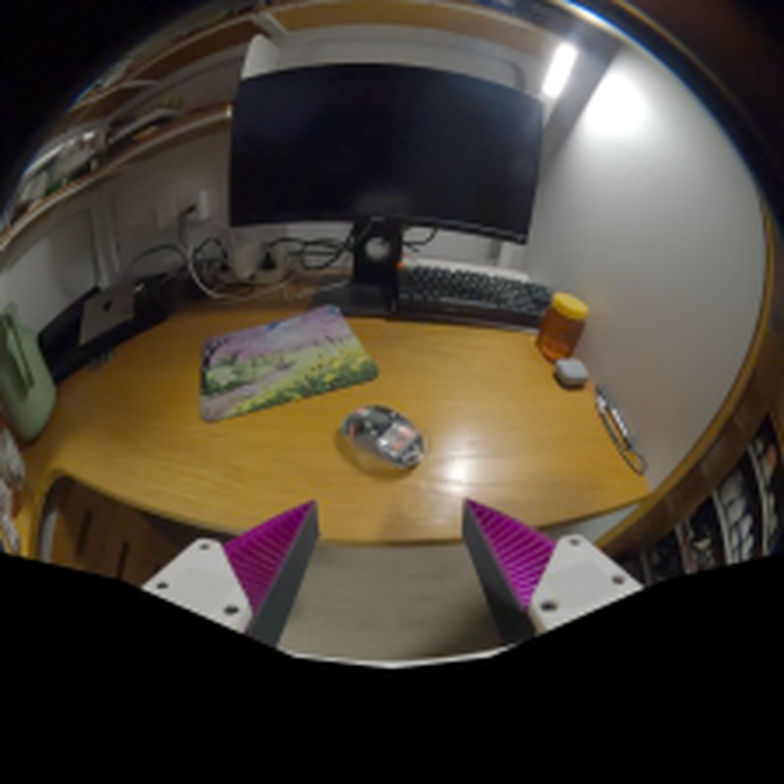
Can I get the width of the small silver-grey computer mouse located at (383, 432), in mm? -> ~47 mm
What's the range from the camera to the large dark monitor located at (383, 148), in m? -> ~0.387 m
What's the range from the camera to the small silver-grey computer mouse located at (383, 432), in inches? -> ~12.9 in
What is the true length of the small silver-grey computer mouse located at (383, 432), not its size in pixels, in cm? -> ~9.2 cm
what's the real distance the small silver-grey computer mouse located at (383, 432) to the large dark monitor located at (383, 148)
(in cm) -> ~44.9 cm
